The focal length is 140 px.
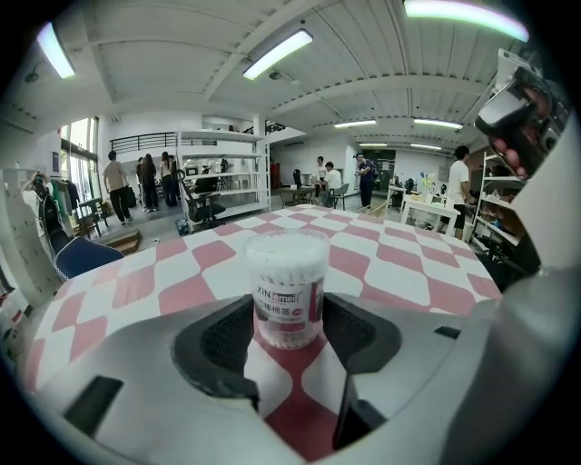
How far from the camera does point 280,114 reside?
3357 millimetres

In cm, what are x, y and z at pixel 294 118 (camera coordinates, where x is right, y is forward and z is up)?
(19.4, 376.4, 368.2)

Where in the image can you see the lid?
(287, 243)

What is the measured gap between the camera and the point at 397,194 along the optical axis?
407.5cm

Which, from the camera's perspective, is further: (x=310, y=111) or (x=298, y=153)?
(x=298, y=153)

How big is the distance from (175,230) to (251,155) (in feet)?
7.603

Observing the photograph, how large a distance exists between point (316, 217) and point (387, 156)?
7737 millimetres

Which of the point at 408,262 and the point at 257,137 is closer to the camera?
the point at 408,262

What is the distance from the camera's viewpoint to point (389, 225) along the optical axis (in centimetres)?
34.8

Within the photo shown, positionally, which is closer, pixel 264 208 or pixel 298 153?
pixel 264 208

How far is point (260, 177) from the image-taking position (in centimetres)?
357.3

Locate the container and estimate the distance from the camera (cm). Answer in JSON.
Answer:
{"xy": [287, 287], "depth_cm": 7.1}

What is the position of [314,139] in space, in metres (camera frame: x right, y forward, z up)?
(1.131, 5.300, 3.990)

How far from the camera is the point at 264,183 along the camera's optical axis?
366.8cm

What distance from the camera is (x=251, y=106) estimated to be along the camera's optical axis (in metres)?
2.821

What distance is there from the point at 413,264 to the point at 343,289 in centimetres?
15.0

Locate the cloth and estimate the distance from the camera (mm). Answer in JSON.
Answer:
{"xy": [390, 259], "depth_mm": 203}

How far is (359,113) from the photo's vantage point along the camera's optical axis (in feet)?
9.935

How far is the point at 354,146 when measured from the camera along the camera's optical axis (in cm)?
523.7

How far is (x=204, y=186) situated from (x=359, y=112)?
5010 mm
